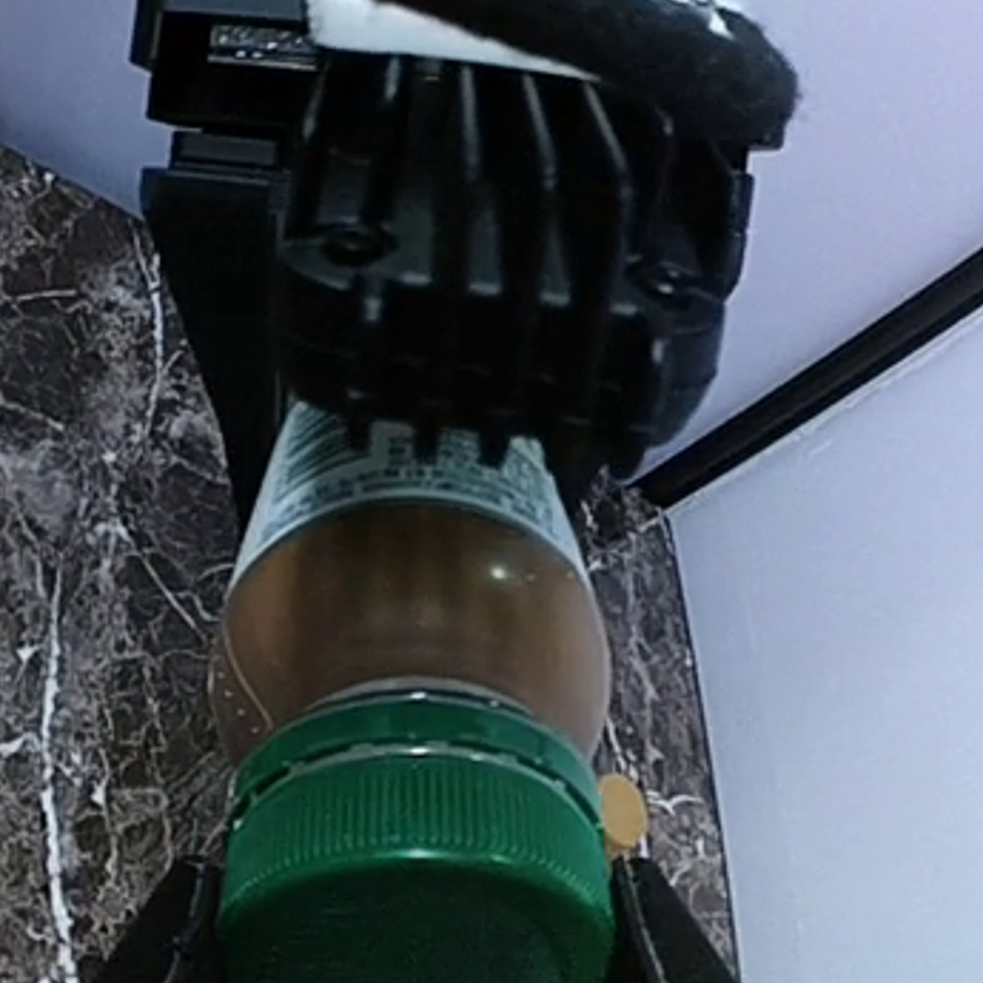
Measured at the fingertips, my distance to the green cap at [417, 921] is 17mm.
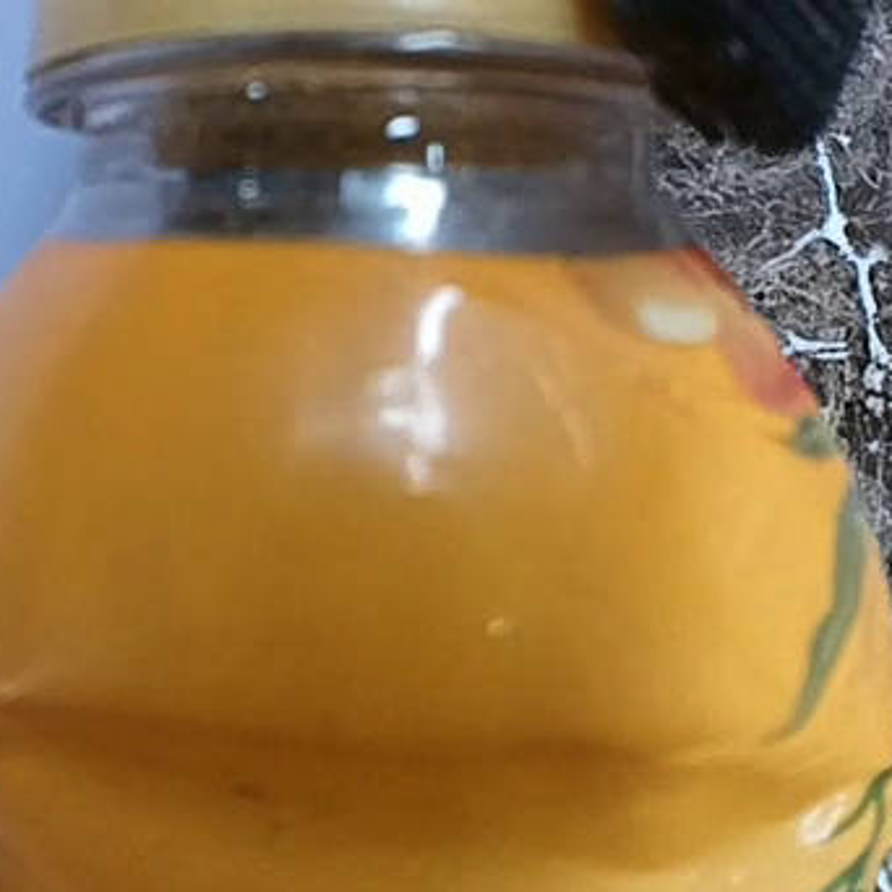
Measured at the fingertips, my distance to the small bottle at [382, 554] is 58mm.
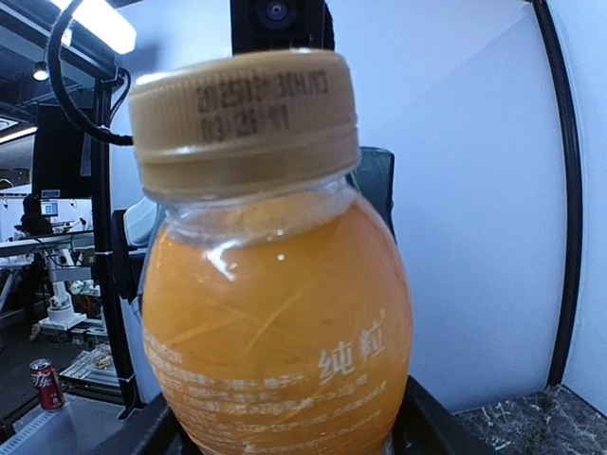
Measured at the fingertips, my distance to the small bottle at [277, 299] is 58mm.
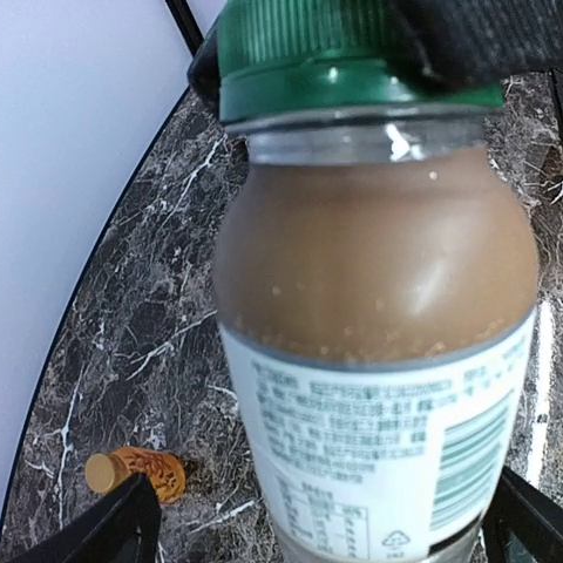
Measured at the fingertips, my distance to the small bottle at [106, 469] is 311mm.
